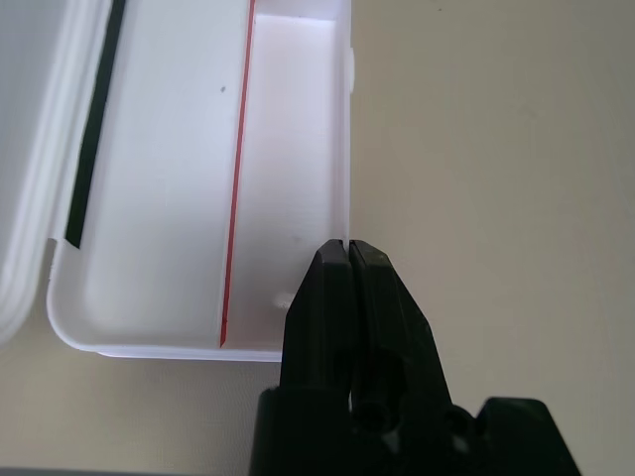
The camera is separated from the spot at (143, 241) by 12.2 cm.
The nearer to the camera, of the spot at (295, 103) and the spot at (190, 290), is the spot at (190, 290).
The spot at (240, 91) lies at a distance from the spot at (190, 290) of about 7.2 cm.
